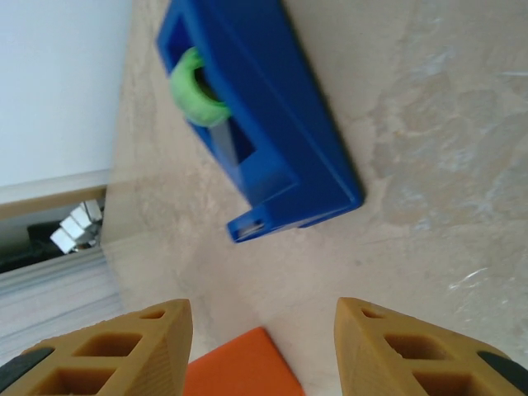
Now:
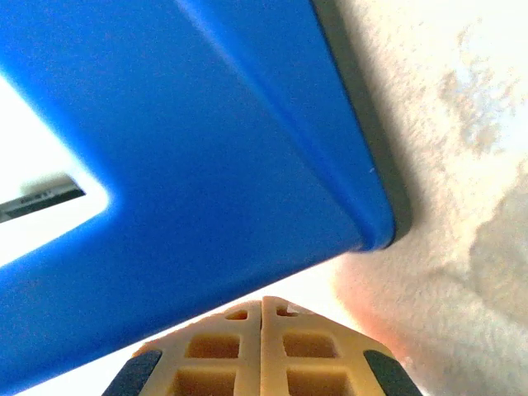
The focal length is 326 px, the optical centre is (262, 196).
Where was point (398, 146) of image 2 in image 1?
[360, 179]
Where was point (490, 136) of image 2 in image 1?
[381, 174]
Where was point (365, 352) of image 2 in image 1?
on the gripper
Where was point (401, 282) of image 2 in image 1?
[364, 225]
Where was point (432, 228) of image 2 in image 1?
[371, 202]
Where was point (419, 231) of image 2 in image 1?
[368, 204]
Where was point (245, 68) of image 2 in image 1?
[323, 156]
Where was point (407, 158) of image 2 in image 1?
[363, 182]
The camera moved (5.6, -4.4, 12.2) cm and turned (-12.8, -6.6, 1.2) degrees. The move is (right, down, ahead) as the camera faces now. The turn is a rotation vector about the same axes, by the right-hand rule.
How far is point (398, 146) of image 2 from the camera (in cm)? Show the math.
In image 1: (360, 179)
Lens distortion: small
Without the rotation = (360, 179) rotated by (12.8, 6.6, -1.2) degrees = (406, 99)
Parallax in y = 99 − 146 = -47 px
Pixels from centre = 99 − 196 = -97 px
Depth = (focal length × move down − pixels from centre × move ahead) / parallax = (326 × (-4.4) − (-97) × 12.2) / (-47) = (-1434.4 − (-1183.4)) / (-47) = -251 / (-47) = 5.3 cm
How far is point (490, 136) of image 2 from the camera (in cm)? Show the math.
In image 1: (381, 174)
Lens distortion: small
Without the rotation = (381, 174) rotated by (12.8, 6.6, -1.2) degrees = (431, 92)
Parallax in x = 431 − 490 = -59 px
Pixels from centre = 431 − 262 = 169 px
Depth = (focal length × move right − pixels from centre × move ahead) / parallax = (326 × 5.6 − 169 × 12.2) / (-59) = (1825.6 − 2061.8) / (-59) = -236.2 / (-59) = 4.0 cm
